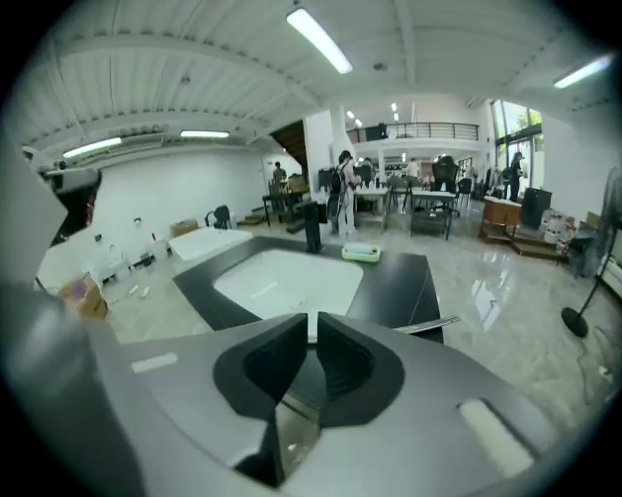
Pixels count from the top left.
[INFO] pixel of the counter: (403, 280)
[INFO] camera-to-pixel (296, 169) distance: 17.8 ft
